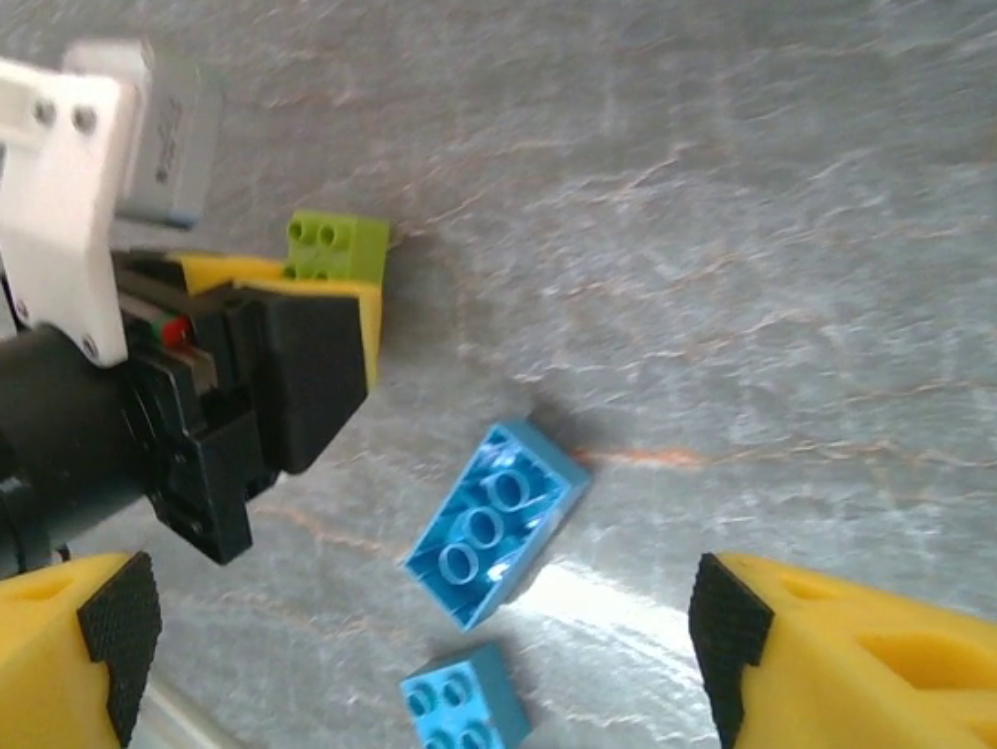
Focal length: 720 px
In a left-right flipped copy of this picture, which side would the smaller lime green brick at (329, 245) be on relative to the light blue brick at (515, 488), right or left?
Right.
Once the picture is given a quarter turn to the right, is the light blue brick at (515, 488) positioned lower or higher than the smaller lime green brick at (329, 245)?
Lower.
